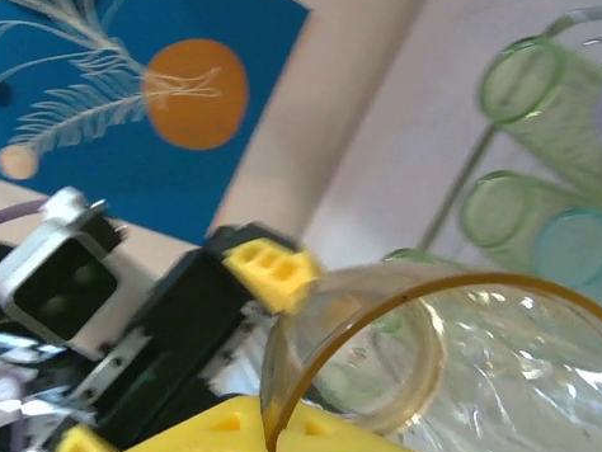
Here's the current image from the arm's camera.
Estimate depth: the point at (434, 253). Measure in centimetres. Maybe 57.3 cm.
Okay, the point at (147, 43) versus the point at (258, 420): which one's closer to the camera? Going with the point at (258, 420).
How far back from the lens is the point at (31, 253), in centimetres? That's 21.0 cm.
Can you tell me which is farther away, the point at (451, 245) or the point at (120, 216)? The point at (120, 216).
In three-dimensional space, how far apart are the point at (451, 245) and the point at (539, 366), in centimetres? Somewhere around 44.7 cm.
Let me know the depth of the point at (539, 366). Measure in centimetres. About 12.4 cm from the camera.
How far is the point at (434, 253) away from the point at (147, 43), in centimetres? That's roughly 48.1 cm.
